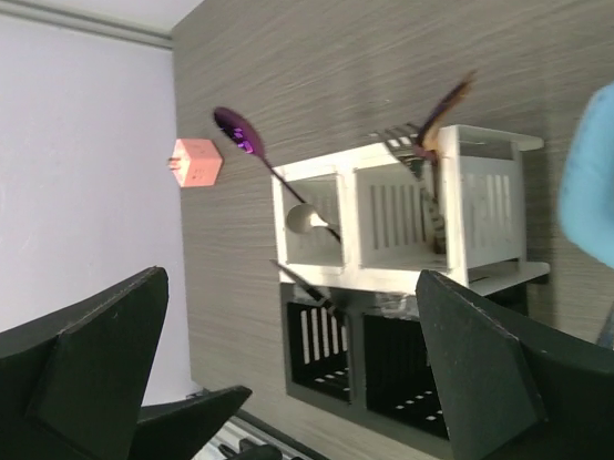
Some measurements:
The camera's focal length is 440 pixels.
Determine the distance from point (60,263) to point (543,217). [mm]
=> approx 727 millimeters
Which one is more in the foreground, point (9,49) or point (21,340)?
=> Point (21,340) is in front.
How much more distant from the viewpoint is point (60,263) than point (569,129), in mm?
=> My estimate is 400 millimeters.
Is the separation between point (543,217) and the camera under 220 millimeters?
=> No.
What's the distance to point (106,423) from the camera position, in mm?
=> The camera is 104 millimeters from point (106,423).
